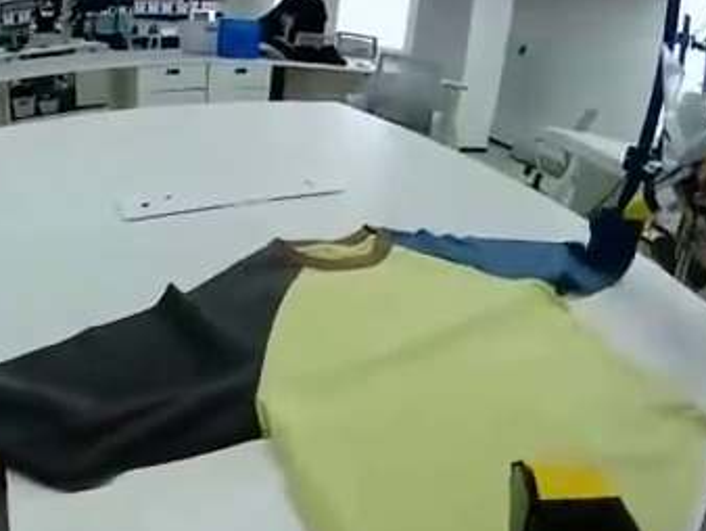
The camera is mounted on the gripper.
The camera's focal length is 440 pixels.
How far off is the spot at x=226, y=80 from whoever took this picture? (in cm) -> Maybe 223.3 cm.
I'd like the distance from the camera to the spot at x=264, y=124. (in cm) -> The spot at x=264, y=124 sits about 86.6 cm away.
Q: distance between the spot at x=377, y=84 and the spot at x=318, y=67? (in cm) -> Roughly 45.1 cm in a straight line.
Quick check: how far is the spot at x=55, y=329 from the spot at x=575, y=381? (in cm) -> I'd say 41.0 cm.
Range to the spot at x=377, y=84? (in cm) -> 288.7 cm from the camera.
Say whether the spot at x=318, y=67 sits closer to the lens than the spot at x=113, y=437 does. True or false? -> False
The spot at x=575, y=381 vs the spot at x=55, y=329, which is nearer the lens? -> the spot at x=55, y=329
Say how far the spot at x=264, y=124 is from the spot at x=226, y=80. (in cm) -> Roughly 163.0 cm.
